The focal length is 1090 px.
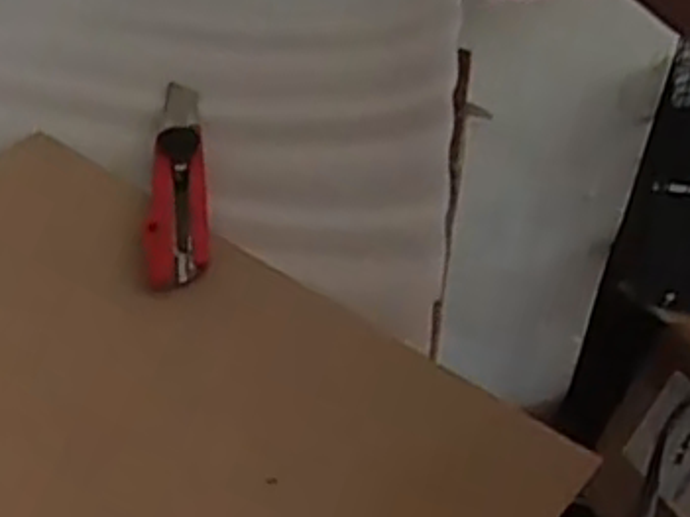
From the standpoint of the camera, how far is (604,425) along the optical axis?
112.1 cm

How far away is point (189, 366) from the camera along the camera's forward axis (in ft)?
1.540

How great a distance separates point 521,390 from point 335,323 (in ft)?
2.152

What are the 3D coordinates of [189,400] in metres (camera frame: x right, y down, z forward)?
(-0.065, 0.059, 0.453)

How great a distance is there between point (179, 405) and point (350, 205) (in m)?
0.156

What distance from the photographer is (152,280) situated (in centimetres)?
51.1

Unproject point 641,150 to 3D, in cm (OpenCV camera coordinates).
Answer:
(24.3, -8.9, 93.9)

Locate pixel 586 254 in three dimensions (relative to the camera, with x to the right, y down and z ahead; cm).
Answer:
(21.3, -0.4, 100.6)

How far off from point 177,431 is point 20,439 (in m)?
0.064

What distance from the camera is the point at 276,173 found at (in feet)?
1.907

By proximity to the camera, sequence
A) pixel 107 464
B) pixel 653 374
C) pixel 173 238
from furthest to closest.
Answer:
pixel 653 374 → pixel 173 238 → pixel 107 464

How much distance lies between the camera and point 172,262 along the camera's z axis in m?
0.517

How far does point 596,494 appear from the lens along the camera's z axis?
42.68 inches

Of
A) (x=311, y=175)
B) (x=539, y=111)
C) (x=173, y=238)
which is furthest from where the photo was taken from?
(x=539, y=111)

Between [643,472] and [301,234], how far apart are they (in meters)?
0.587

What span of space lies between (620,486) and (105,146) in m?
0.644

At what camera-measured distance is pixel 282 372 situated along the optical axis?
1.550 ft

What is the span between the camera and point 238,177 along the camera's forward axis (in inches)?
22.62

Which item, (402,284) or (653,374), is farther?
(653,374)

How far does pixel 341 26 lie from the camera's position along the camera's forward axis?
67.4 cm

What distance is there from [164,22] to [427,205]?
0.244m

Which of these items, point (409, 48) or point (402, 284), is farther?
point (409, 48)

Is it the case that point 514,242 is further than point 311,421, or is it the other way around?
point 514,242
